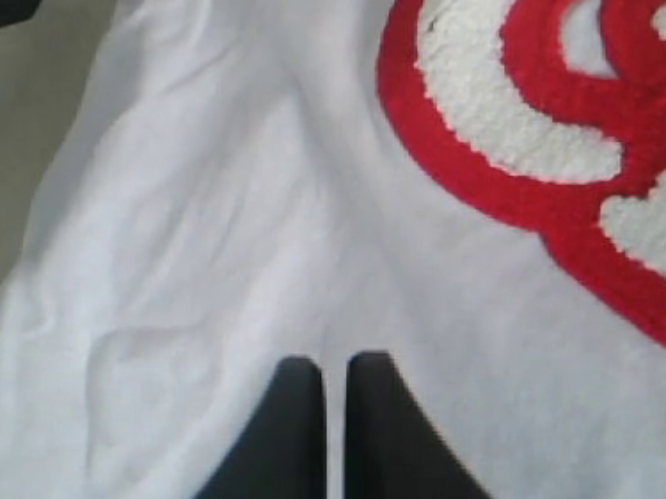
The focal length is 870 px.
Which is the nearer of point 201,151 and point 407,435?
point 407,435

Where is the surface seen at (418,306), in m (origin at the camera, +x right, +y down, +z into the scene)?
(0.019, 0.013, 0.199)

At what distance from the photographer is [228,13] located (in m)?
0.21

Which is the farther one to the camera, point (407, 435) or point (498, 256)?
point (498, 256)

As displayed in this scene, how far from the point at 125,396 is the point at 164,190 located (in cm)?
5.5

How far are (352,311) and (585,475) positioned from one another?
61mm

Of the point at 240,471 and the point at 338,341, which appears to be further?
the point at 338,341

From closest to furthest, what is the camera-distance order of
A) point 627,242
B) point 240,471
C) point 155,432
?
point 240,471 → point 627,242 → point 155,432

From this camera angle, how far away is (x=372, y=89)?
19.8 cm

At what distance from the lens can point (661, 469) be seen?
18.1 cm

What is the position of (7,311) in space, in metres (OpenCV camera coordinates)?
(-0.084, 0.016, 0.228)

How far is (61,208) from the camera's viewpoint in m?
0.23

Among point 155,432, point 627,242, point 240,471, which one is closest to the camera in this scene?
point 240,471

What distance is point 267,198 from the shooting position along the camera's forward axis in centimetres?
21.2

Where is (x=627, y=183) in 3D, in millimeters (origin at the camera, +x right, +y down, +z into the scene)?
(61, -14, 181)

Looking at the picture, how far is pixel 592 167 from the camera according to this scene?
0.18 m

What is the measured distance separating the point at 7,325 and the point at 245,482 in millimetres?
159

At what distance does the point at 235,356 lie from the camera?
0.22 m

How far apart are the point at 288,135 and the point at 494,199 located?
0.05 m

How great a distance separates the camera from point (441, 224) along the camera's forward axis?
195mm

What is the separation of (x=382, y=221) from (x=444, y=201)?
1.6cm

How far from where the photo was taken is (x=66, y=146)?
233 millimetres

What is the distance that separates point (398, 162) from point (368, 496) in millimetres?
121
